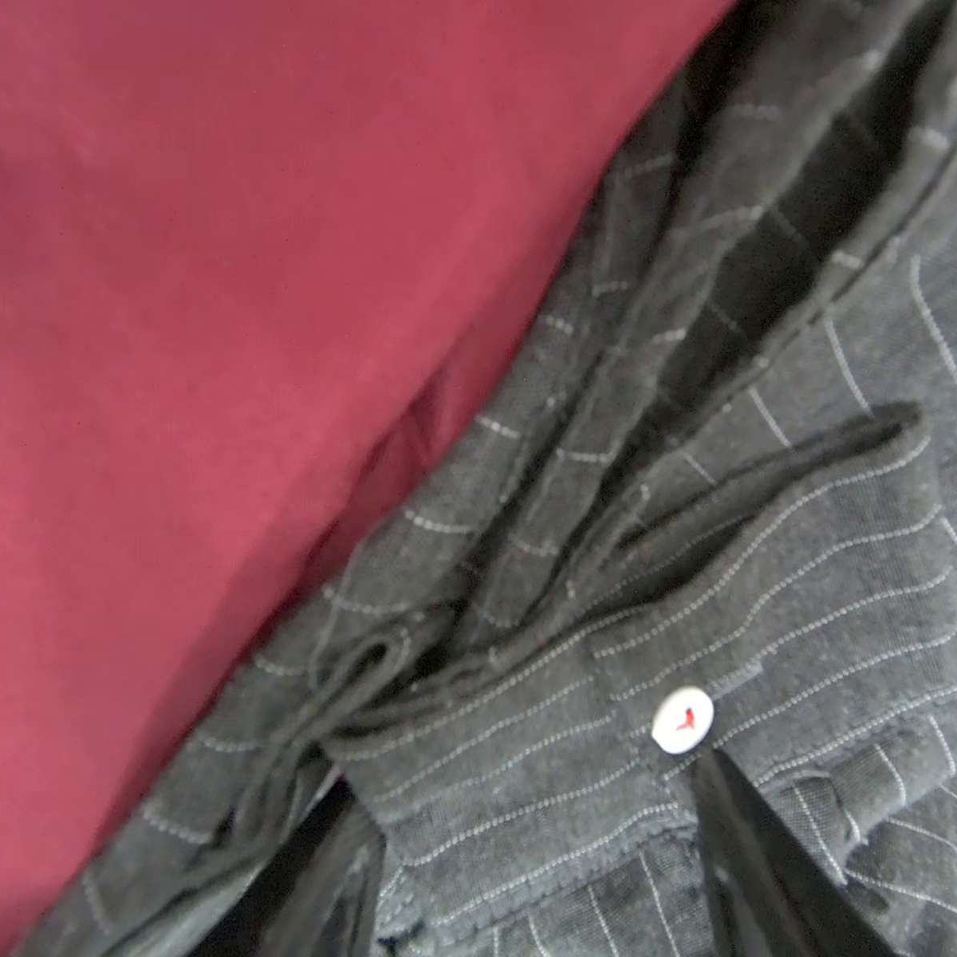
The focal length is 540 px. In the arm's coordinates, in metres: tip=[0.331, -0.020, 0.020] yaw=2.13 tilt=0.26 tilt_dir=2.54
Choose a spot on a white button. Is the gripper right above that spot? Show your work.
White button: pixel (683, 715)
Where the gripper would land: (536, 787)
Gap right in the image ≈ 0.021 m
Gap up in the image ≈ 0.020 m
Image right, in the arm's axes = (cos(yaw), sin(yaw)) = (cos(2.13), sin(2.13)) = (-0.531, 0.848)
Image up, in the arm's axes = (-sin(yaw), cos(yaw)) = (-0.848, -0.531)
Move = gap right · image right + gap up · image up = 0.021 · (-0.531, 0.848) + 0.020 · (-0.848, -0.531) = (-0.028, 0.007) m
Target = tip + move = (0.331, -0.020) + (-0.028, 0.007) = (0.303, -0.013) m
Length of the move = √((-0.028)² + 0.007²) = 0.029 m
Lined up (within 0.02 m)? 0.029 ≥ 0.02, so no
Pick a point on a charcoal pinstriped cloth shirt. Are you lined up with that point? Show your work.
Charcoal pinstriped cloth shirt: pixel (785, 486)
Where the gripper would land: (536, 787)
Gap right in the image ≈ 0.038 m
Gap up in the image ≈ 0.051 m
Image right, in the arm's axes = (cos(yaw), sin(yaw)) = (cos(2.13), sin(2.13)) = (-0.531, 0.848)
Image up, in the arm's axes = (-sin(yaw), cos(yaw)) = (-0.848, -0.531)
Move = gap right · image right + gap up · image up = 0.038 · (-0.531, 0.848) + 0.051 · (-0.848, -0.531) = (-0.063, 0.005) m
Target = tip + move = (0.331, -0.020) + (-0.063, 0.005) = (0.268, -0.015) m
Length of the move = √((-0.063)² + 0.005²) = 0.063 m
Lined up (within 0.02 m)? 0.063 ≥ 0.02, so no
